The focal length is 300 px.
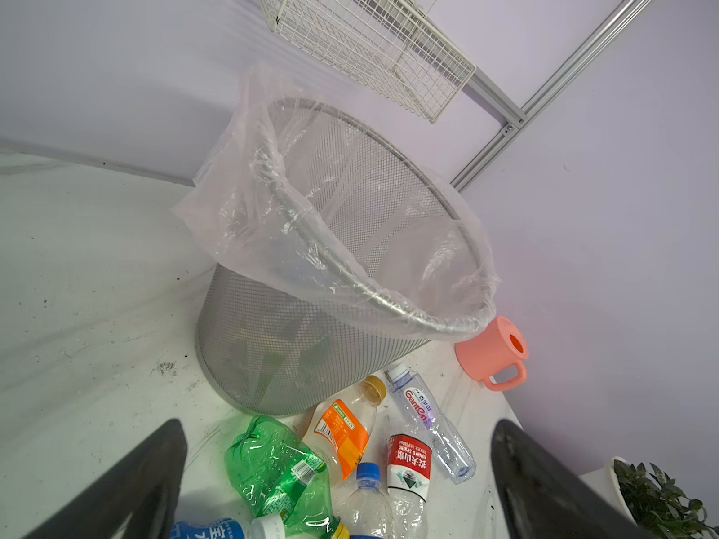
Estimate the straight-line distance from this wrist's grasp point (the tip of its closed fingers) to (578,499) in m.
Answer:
0.059

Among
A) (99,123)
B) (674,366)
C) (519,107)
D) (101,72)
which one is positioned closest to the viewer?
(101,72)

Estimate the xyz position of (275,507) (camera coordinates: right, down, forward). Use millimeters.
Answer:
(-91, 237, 321)

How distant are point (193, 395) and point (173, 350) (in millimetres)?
58

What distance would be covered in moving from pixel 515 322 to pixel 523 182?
1.103ft

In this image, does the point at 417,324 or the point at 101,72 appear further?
the point at 101,72

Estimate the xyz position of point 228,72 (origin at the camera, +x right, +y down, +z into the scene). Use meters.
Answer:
(-0.199, -0.278, 0.444)

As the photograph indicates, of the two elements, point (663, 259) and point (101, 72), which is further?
point (663, 259)

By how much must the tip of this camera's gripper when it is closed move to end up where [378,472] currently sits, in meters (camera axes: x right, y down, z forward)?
(0.029, 0.191, 0.295)

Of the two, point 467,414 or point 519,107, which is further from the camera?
point 519,107

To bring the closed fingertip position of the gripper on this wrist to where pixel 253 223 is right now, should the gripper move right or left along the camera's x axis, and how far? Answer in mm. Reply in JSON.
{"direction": "left", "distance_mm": 62}

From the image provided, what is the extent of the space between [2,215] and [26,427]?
23.7cm

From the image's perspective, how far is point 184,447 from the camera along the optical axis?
0.299 ft

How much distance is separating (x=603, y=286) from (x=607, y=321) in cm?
6.9

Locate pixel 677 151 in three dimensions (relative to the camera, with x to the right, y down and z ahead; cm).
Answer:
(59.6, -20.7, 60.4)

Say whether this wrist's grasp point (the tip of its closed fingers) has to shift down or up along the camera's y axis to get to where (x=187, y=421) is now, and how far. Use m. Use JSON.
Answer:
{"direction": "down", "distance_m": 0.110}

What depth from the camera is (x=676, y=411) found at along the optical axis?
600 millimetres

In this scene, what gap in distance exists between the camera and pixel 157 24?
367 millimetres

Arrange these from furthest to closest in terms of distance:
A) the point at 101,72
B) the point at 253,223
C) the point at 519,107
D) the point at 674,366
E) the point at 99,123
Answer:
the point at 519,107, the point at 674,366, the point at 99,123, the point at 101,72, the point at 253,223

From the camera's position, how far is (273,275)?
7.69 inches

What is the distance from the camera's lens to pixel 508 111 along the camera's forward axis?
74.1cm

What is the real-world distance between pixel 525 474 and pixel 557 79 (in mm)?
898

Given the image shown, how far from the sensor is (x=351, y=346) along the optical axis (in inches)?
10.38

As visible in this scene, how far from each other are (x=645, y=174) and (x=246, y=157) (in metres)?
0.783

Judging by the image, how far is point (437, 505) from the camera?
0.470 metres

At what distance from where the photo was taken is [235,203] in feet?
0.625

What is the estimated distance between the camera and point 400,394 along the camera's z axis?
52.4 cm
